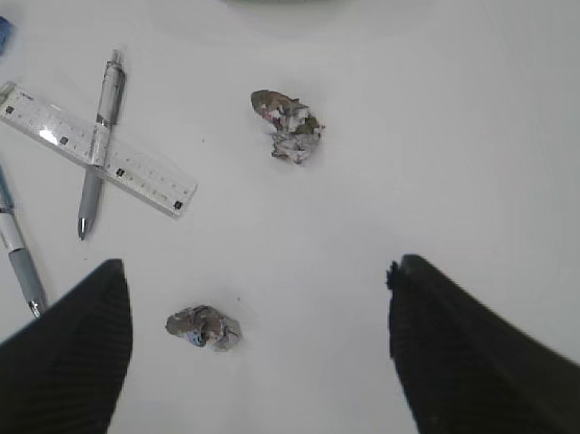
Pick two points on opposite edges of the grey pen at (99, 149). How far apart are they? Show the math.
Physical size ~ 15.0 cm
Edges: (81, 238), (120, 52)
Apparent size = sqrt((120 - 81)**2 + (238 - 52)**2) = 190 px
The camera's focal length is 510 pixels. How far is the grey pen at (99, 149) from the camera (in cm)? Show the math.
Distance = focal length * physical size / apparent size = 510 * 15.0 / 190 = 40.3 cm
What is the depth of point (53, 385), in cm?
7.7
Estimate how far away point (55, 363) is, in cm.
7.8
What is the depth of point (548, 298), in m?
0.312
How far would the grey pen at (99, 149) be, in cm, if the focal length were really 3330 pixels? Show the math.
Distance = focal length * physical size / apparent size = 3330 * 15.0 / 190 = 262.9 cm
